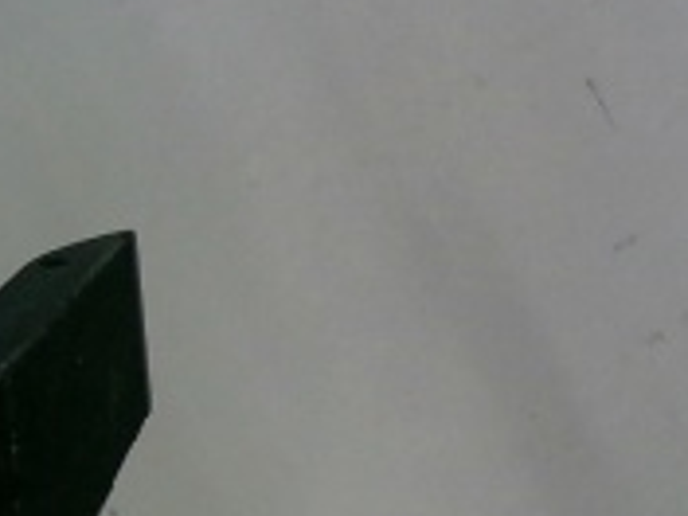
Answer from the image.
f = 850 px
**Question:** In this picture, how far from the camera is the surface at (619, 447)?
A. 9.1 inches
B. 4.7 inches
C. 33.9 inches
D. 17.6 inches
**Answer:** A. 9.1 inches

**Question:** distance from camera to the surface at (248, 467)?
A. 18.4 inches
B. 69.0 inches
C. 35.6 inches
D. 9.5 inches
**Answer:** D. 9.5 inches

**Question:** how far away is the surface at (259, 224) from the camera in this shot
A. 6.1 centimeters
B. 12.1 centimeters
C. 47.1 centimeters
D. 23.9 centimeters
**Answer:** D. 23.9 centimeters

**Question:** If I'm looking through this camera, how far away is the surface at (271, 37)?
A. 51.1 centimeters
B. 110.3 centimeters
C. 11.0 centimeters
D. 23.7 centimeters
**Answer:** D. 23.7 centimeters

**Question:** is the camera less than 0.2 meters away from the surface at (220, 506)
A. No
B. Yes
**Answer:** A. No

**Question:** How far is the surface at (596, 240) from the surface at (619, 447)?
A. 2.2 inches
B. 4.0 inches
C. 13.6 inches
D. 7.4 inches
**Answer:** A. 2.2 inches

